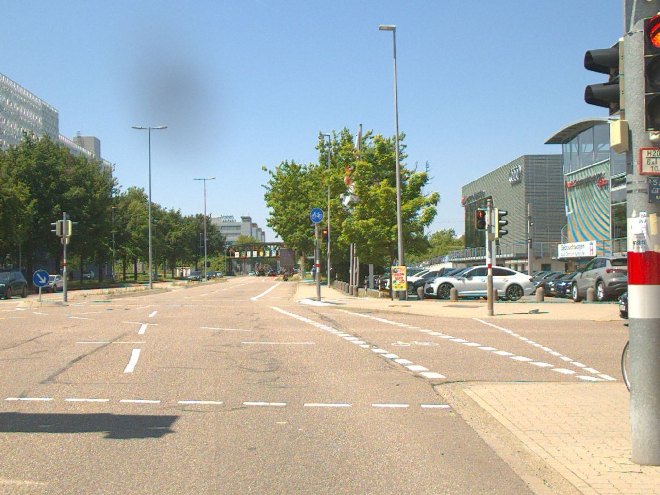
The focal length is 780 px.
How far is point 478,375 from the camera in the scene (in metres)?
10.6

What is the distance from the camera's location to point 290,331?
1731 centimetres

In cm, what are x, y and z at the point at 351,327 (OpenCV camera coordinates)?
(49, 177, 1803)

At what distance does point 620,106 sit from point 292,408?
4.20 m

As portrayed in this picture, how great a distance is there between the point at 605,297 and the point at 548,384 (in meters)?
19.5

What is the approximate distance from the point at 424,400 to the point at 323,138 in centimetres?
5847

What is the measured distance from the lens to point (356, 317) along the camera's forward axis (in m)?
21.6

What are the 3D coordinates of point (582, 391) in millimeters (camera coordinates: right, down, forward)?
(2952, 1604, 9195)

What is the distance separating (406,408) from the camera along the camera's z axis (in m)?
8.18

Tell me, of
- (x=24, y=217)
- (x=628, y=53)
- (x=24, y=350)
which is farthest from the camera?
(x=24, y=217)

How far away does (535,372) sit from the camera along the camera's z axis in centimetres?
1081

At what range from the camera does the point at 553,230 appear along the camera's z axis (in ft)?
249

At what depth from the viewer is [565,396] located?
8874 millimetres

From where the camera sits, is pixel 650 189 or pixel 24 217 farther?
pixel 24 217

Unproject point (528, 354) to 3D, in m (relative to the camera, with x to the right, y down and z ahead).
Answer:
(3.28, 1.68, 13.00)

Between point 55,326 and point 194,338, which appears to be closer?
point 194,338

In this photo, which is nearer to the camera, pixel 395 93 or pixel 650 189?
pixel 395 93

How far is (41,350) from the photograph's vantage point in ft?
44.3

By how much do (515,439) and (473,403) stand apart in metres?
1.75

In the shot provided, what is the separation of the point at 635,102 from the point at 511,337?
33.4ft

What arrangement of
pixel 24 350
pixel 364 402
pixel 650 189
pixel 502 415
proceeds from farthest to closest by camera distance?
pixel 650 189 > pixel 24 350 > pixel 364 402 > pixel 502 415

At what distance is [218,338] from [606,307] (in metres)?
13.5

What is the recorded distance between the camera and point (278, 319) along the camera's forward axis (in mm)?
21476
